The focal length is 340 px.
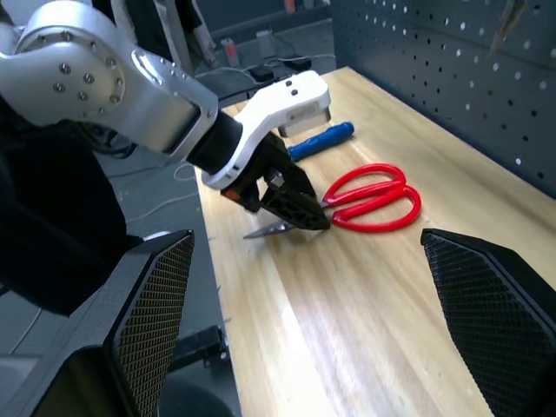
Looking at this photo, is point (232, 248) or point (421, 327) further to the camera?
point (232, 248)

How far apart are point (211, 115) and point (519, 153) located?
276mm

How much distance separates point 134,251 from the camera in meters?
0.08

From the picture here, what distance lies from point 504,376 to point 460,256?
27 mm

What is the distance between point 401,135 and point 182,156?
0.884ft

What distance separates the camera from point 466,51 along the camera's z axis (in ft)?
1.07

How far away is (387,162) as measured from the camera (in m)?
0.38

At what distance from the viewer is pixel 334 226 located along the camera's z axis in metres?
0.32

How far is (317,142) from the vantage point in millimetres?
412

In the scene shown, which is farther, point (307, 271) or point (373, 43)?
point (373, 43)

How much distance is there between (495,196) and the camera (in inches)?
11.95

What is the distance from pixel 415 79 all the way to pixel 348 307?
31.2 centimetres

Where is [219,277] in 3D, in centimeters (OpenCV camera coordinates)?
(-4.9, 6.2, 30.9)

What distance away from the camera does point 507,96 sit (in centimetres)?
29.9

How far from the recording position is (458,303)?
85 mm

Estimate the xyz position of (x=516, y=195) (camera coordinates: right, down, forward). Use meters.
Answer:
(0.213, -0.012, 0.299)

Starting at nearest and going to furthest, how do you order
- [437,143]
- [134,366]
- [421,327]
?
[134,366] → [421,327] → [437,143]

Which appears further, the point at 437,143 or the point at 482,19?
the point at 437,143

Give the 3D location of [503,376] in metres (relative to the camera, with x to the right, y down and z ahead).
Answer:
(0.046, 0.034, 0.069)

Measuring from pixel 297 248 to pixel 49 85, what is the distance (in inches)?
8.63

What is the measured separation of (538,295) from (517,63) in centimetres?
29.5

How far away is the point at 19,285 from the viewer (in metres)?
0.84

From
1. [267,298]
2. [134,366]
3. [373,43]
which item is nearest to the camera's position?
[134,366]
